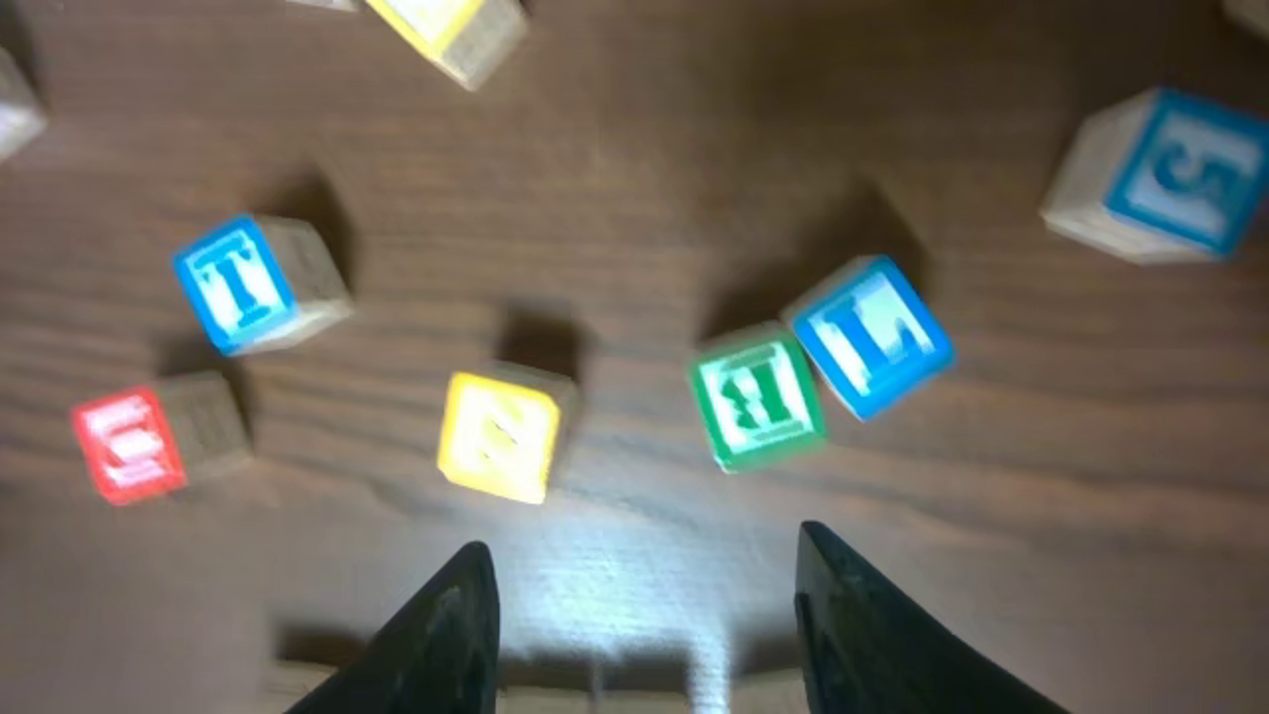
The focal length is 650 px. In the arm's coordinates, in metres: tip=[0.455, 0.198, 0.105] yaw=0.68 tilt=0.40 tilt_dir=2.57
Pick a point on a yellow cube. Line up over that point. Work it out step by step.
Yellow cube: at (508, 403)
Going straight down, the gripper lands at: (675, 447)
Error right in the image ≈ -0.044 m
Error up in the image ≈ 0.017 m
Image right, in the arm's axes = (cos(yaw), sin(yaw)) = (cos(0.68), sin(0.68)) = (0.778, 0.629)
Image up, in the arm's axes = (-sin(yaw), cos(yaw)) = (-0.629, 0.778)
Move = error right × image right + error up × image up = -0.044 × (0.778, 0.629) + 0.017 × (-0.629, 0.778) = (-0.045, -0.014) m
New position = tip + move = (0.455, 0.198) + (-0.045, -0.014) = (0.410, 0.184) m
Length of the move = √((-0.045)² + (-0.014)²) = 0.047 m
Lined up before moving (within 0.02 m)? 0.047 ≥ 0.02, so no
